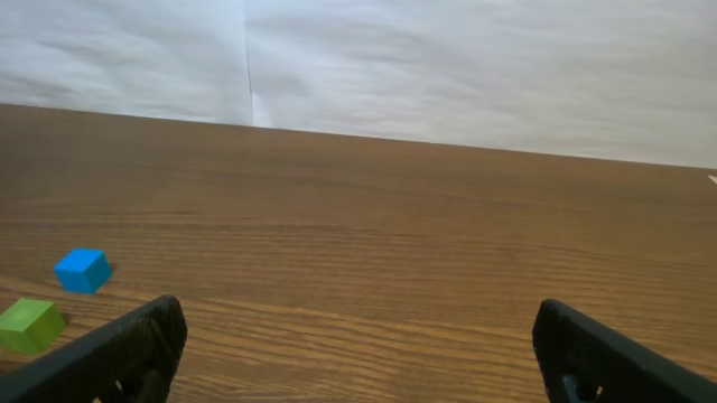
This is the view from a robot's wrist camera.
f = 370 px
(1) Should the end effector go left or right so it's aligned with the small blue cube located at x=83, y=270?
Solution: Left.
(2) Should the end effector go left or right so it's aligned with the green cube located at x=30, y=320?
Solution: Left.
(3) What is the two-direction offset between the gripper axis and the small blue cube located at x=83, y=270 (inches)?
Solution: Left: 9.0 in, down: 4.5 in.
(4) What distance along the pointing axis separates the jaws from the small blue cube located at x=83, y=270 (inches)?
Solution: 6.3 in.
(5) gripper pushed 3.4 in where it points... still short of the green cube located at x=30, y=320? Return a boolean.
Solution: True
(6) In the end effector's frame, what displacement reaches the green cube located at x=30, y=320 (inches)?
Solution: Left: 9.1 in, down: 4.7 in, forward: 4.3 in.
